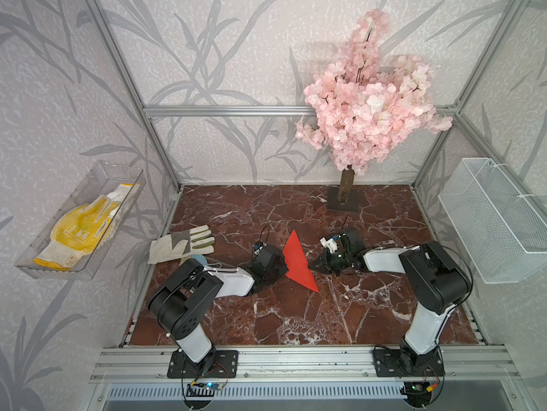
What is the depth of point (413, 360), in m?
0.656
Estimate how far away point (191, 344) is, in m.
0.567
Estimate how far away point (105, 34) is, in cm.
75.2
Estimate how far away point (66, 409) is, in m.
0.653
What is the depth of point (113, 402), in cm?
70.4
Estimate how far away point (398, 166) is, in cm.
120.9
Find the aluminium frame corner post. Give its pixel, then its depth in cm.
(99, 5), 71.8 cm
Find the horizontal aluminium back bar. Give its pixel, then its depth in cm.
(152, 111), 95.4 cm
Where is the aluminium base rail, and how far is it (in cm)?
(115, 365), 76.9 cm
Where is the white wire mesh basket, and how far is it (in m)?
(508, 243), 0.623 m
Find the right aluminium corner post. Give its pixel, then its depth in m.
(514, 9), 0.716 m
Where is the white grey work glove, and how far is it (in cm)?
(198, 240), 101.9 cm
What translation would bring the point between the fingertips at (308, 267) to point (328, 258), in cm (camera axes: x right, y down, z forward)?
6.3, -4.8, -6.6
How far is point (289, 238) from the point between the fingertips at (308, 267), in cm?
15.5
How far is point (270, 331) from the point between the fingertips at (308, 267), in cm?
24.8
